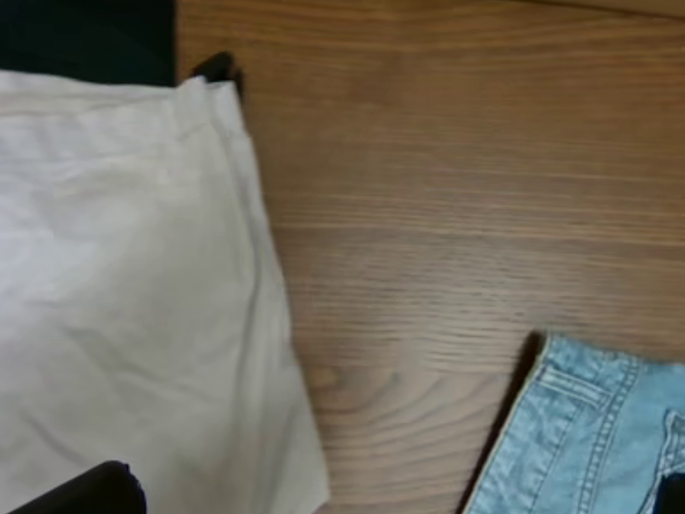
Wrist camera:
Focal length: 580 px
With a left-right mirroring error, which side of the gripper would the denim at column 623, row 420 show up on in the camera image, left or right?
Left
If the gripper was sweeping rightward in the camera view to line up with the denim at column 623, row 420 and stopped now, which describes its error, overshot or stopped short?
Stopped short
